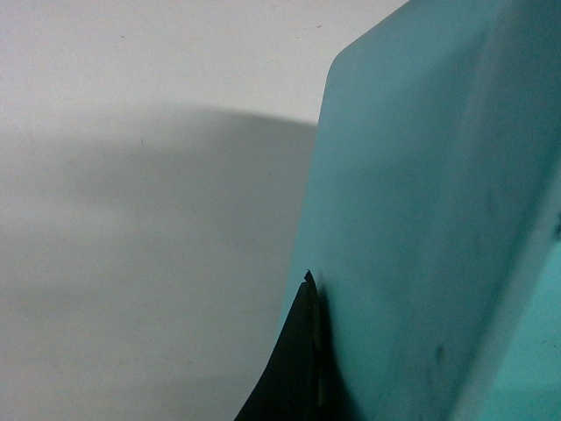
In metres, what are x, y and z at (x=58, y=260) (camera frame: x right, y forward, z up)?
(-0.149, 0.228, -0.027)

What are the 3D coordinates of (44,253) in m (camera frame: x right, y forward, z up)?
(-0.159, 0.228, -0.022)

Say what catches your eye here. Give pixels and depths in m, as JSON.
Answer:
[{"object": "pale grey desk", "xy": [131, 220], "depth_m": 0.235}]

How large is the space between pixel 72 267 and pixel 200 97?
138 millimetres

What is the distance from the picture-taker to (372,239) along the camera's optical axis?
74 millimetres

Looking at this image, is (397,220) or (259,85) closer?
(397,220)

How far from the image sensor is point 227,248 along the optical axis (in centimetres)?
24.6

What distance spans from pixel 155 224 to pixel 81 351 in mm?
93

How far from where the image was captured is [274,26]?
233 mm

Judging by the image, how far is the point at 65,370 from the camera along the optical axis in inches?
8.98

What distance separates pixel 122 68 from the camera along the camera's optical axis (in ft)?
0.717

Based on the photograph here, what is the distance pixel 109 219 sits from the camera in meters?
0.233

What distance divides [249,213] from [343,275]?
0.540 ft

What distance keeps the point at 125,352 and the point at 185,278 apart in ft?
0.199

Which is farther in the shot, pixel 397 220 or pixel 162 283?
pixel 162 283

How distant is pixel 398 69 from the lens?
76 millimetres

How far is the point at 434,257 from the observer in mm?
55
